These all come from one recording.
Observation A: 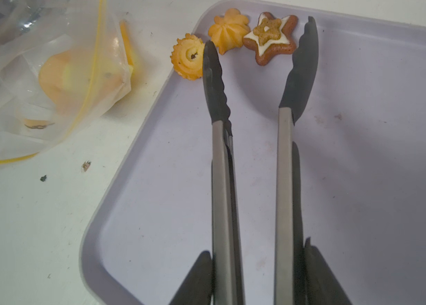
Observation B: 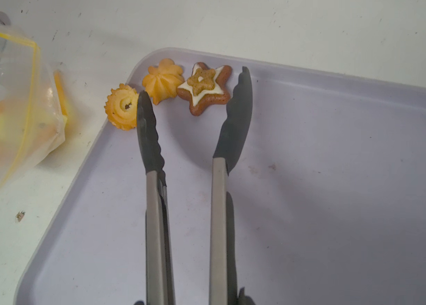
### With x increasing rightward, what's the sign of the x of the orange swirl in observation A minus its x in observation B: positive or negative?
Positive

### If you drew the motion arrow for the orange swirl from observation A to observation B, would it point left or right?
Left

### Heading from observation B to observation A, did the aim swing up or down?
Down

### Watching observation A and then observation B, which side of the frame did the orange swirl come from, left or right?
Right

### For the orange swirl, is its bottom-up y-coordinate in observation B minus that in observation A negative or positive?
Negative

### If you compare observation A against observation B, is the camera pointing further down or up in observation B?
Up

